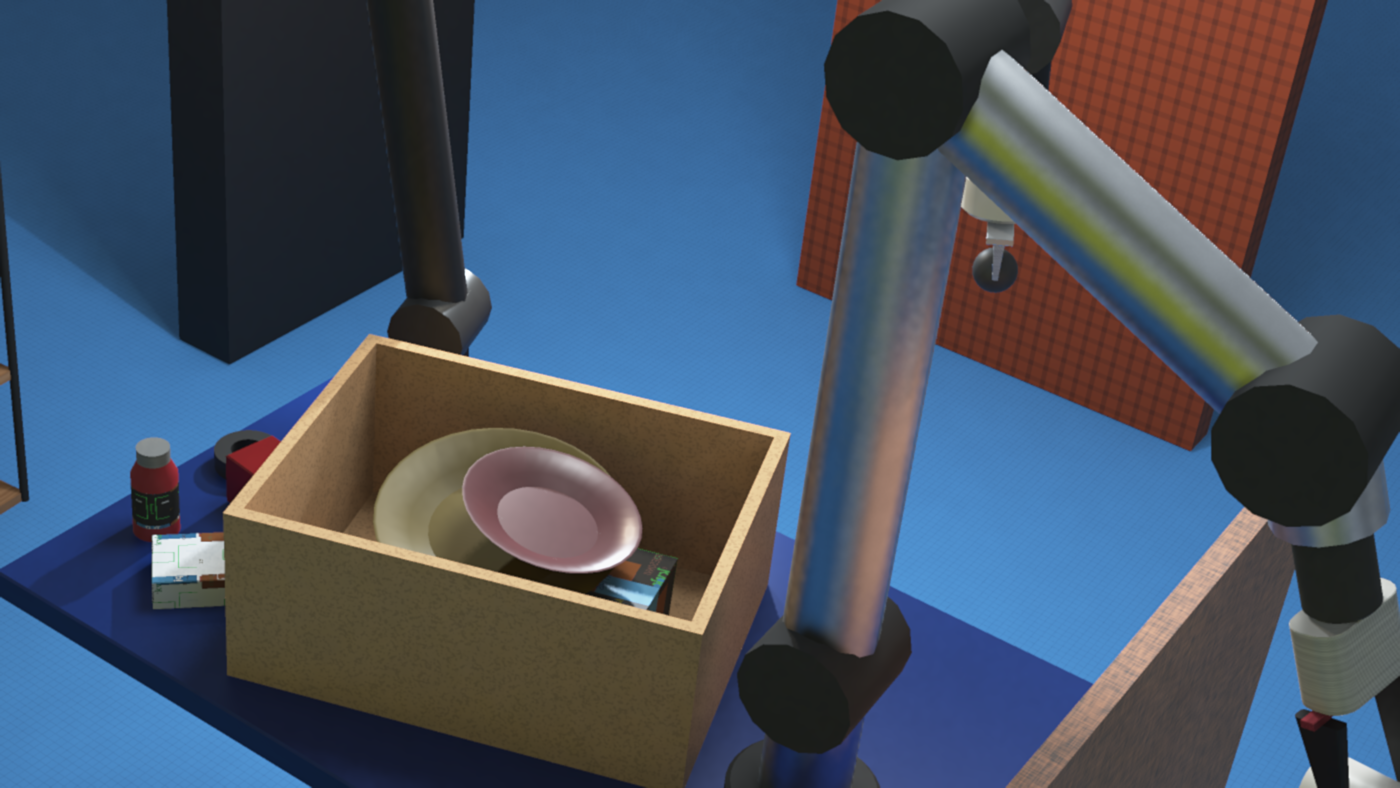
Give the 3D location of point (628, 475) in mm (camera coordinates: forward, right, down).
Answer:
(1935, -65, 74)

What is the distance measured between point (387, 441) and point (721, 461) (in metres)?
0.325

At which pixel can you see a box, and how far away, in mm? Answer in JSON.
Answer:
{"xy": [188, 570], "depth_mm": 1855}

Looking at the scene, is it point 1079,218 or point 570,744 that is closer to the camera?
point 1079,218

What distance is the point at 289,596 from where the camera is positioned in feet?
5.664

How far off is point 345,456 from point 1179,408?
1878 millimetres

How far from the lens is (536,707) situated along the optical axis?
1716mm

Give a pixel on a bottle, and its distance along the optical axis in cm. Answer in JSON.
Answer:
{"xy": [154, 490], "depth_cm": 190.0}

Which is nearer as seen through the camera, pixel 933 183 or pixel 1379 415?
pixel 1379 415

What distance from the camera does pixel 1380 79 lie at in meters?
4.877

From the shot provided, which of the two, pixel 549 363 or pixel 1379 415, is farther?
pixel 549 363

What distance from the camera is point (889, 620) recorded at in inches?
63.92

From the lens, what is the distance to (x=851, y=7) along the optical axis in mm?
3489

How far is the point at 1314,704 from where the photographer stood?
4.489ft

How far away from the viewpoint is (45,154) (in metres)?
3.927

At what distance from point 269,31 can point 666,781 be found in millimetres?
1791

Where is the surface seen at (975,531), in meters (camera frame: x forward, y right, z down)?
(3.222, 0.418, 0.209)

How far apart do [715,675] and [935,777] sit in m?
0.204

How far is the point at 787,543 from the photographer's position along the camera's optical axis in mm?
2027
